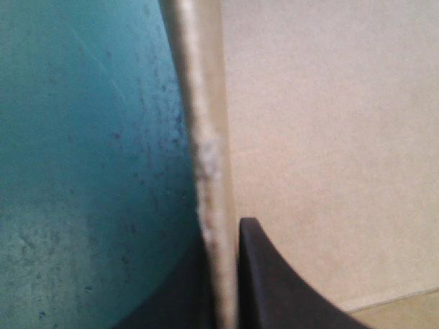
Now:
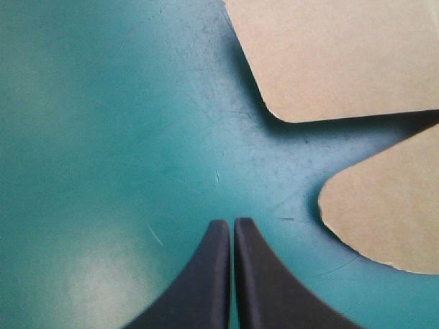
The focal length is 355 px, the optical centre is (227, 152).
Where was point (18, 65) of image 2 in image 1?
out of view
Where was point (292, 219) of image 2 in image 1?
out of view
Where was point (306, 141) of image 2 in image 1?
out of view
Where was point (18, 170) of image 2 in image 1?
out of view
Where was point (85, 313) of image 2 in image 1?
out of view
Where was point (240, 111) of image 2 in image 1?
out of view
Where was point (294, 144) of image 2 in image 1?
out of view
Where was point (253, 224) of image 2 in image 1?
on the gripper
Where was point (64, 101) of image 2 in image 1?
out of view
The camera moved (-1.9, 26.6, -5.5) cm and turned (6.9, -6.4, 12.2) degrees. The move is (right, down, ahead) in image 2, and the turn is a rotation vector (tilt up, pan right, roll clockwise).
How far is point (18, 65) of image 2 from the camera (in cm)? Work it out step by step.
Match in image 1: out of view, so can't triangulate
Depth by eye ≈ 25.8 cm
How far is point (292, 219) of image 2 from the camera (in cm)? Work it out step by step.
Match in image 1: out of view, so can't triangulate
Depth by eye ≈ 22.9 cm
